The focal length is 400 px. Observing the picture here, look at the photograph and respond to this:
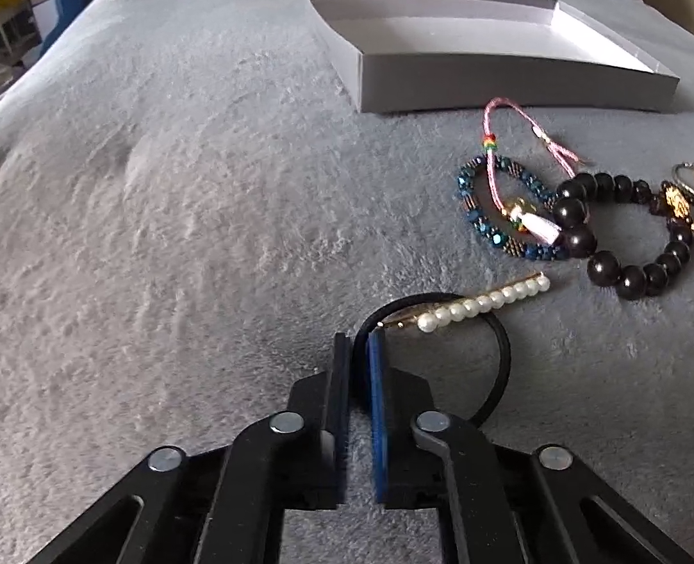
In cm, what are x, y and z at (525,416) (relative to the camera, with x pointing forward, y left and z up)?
(10.8, -5.4, -4.2)

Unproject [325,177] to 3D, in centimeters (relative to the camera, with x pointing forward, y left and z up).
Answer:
(17.3, 1.0, 4.7)

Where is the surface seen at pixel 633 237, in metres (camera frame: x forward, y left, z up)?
(0.153, -0.138, 0.019)

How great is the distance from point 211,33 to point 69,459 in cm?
34.6

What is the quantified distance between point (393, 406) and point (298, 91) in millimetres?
202

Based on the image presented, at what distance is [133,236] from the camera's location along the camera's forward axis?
0.491 ft

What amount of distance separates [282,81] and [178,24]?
0.208 metres

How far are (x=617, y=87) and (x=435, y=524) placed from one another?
0.959 ft

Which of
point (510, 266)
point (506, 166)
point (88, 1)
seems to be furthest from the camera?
point (88, 1)

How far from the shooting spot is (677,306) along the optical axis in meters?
0.128

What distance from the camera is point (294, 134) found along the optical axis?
0.635 feet

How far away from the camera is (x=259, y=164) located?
0.178 meters

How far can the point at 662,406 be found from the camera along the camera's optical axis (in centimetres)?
10.2

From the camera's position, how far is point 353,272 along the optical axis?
14.1 centimetres

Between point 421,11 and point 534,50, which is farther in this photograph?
point 421,11

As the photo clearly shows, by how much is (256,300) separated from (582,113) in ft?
0.802

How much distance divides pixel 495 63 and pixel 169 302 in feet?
0.656

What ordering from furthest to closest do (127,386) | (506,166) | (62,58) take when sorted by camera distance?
1. (62,58)
2. (506,166)
3. (127,386)

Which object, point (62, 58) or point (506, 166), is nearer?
point (506, 166)

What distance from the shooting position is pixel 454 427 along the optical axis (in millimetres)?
77

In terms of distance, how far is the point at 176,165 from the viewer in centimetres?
17.8

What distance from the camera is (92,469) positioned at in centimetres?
9.3
